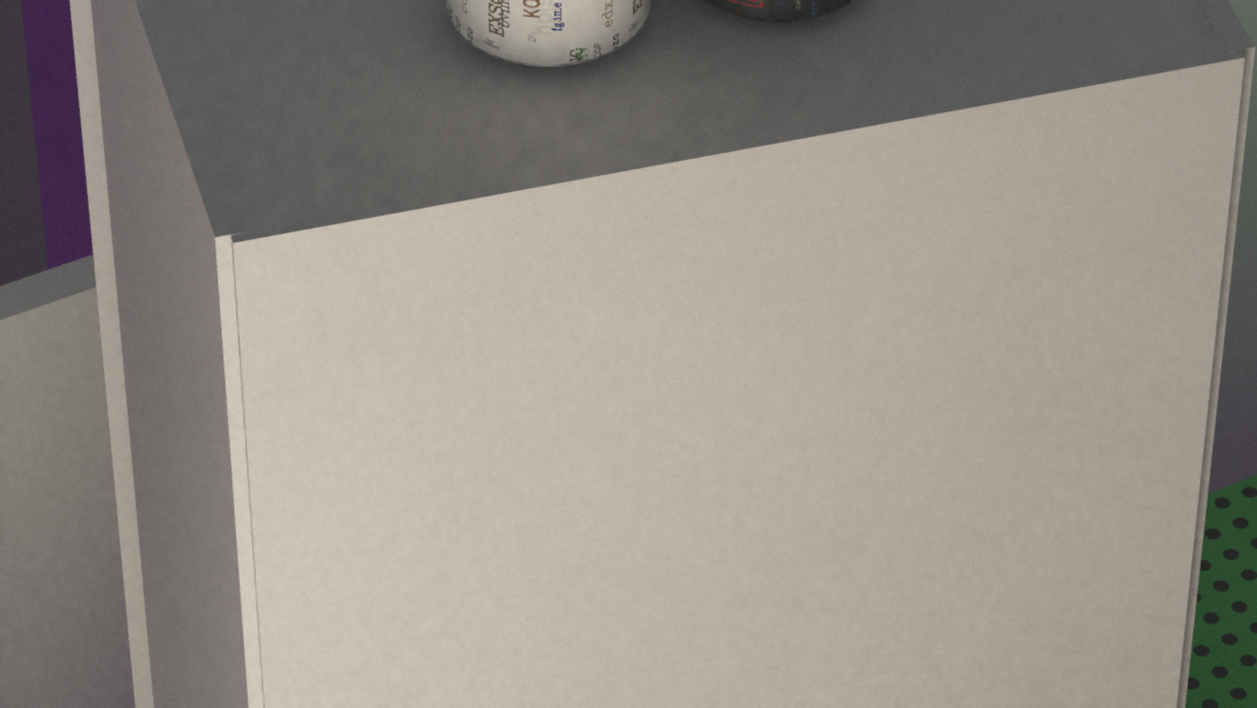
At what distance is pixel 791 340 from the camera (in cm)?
168.2

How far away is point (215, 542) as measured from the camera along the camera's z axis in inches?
68.27

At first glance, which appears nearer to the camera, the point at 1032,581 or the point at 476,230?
the point at 476,230

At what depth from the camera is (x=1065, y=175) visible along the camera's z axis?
1667 millimetres

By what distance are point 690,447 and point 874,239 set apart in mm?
98

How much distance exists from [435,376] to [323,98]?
9.6cm

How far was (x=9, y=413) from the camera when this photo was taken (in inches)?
88.00

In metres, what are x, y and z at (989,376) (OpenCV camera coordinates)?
(0.120, 0.008, 1.719)

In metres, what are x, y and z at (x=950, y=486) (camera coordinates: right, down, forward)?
(0.109, 0.045, 1.749)

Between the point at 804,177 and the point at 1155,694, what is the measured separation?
30.9 cm

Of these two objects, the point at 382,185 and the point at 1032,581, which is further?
the point at 1032,581

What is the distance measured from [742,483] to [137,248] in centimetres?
23.7

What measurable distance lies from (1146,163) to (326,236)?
10.78 inches

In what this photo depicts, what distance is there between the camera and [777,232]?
64.90 inches

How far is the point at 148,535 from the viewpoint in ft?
6.359

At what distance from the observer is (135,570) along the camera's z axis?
1995mm

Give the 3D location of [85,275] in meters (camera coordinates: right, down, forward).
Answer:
(-0.234, -0.034, 2.220)

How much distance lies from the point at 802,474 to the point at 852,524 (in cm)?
3.4

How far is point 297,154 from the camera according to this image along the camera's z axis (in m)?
1.619

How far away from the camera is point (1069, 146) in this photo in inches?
65.32

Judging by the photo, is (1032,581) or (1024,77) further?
(1032,581)
